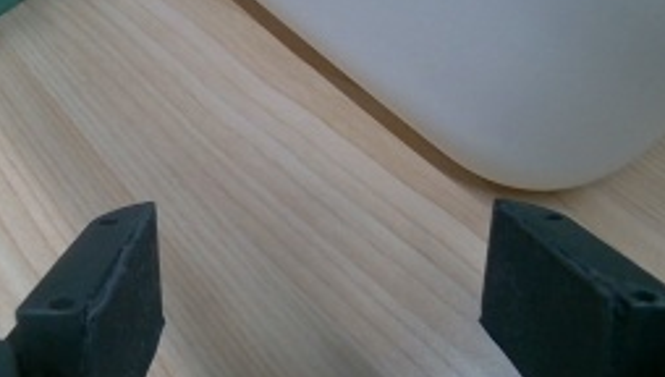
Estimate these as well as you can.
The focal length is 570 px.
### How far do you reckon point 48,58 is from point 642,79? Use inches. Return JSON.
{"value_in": 6}

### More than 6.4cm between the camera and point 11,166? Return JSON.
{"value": true}

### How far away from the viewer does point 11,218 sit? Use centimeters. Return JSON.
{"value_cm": 13}

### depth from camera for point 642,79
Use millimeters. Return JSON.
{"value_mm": 128}

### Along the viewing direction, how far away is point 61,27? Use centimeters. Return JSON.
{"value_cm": 18}

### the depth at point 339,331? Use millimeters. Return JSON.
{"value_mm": 132}

